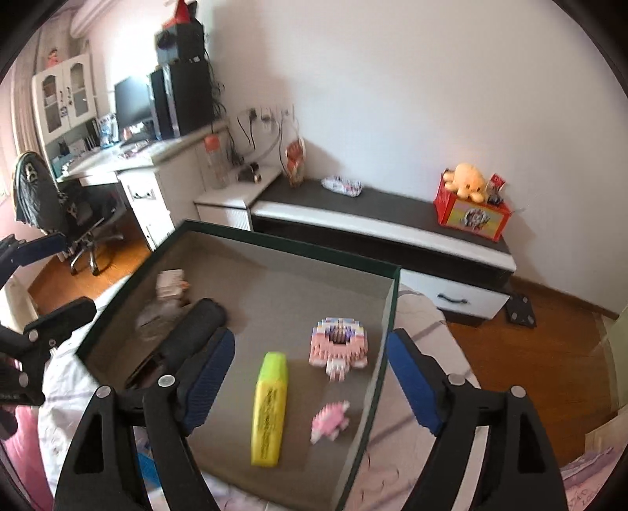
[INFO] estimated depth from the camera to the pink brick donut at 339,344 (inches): 8.3
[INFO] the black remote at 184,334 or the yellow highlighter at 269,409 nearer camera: yellow highlighter
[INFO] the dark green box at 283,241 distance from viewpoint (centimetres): 26.6
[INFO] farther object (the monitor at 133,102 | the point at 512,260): monitor at 133,102
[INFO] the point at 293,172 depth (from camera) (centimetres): 109.2
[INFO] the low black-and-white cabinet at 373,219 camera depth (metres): 0.939
